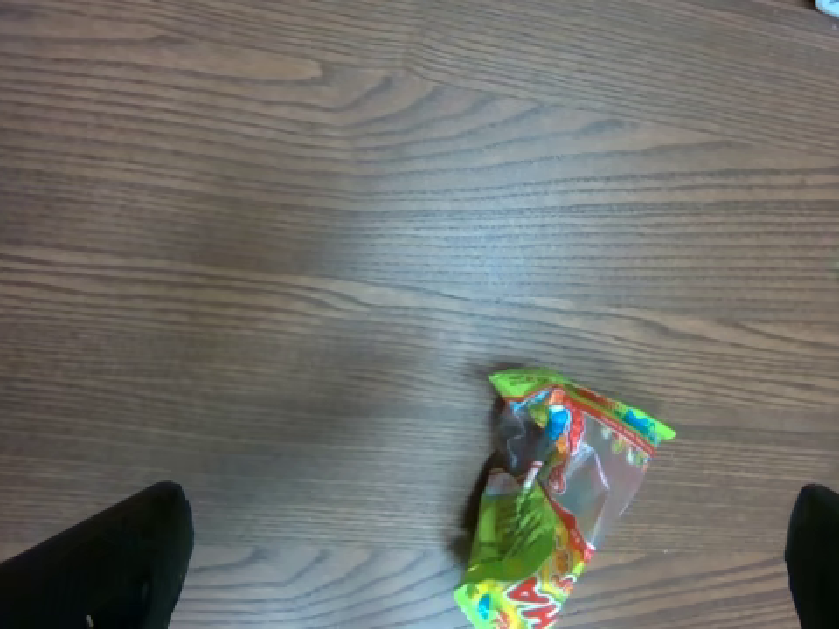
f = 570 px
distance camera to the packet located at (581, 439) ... 30 centimeters
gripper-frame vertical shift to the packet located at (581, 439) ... 12 centimeters down
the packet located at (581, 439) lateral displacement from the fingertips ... 5 centimeters to the right
